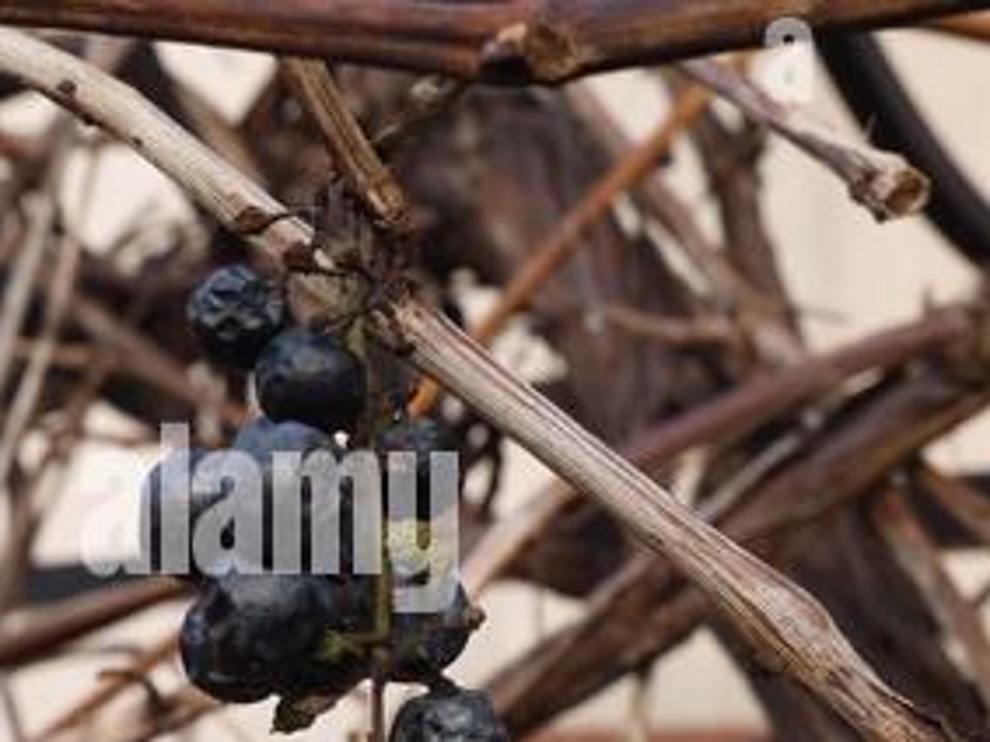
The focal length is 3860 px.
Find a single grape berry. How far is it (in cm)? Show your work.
Pixel: (257, 635)
Edge pixels: (187, 666), (334, 600)
Size in pixels = sqrt((334 - 187)^2 + (666 - 600)^2) = 161 px
Actual size ≈ 1.6 cm
Depth = focal length * actual size / size in pixels = 3860 * 1.6 / 161 = 38.4 cm
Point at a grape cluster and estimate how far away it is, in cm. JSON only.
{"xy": [330, 652], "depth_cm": 39.0}
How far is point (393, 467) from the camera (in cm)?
39.0
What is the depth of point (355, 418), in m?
0.390
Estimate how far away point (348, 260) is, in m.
0.396
